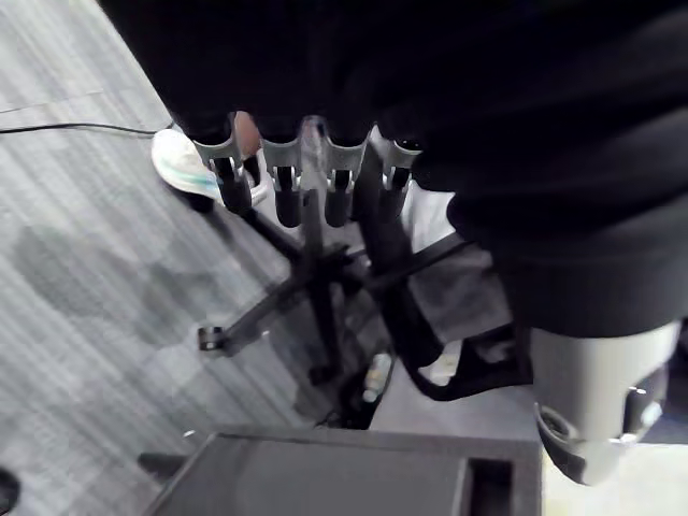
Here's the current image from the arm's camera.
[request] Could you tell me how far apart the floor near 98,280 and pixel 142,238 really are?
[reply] 10.7 centimetres
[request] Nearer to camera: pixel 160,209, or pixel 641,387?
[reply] pixel 641,387
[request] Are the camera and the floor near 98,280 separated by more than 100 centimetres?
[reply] no
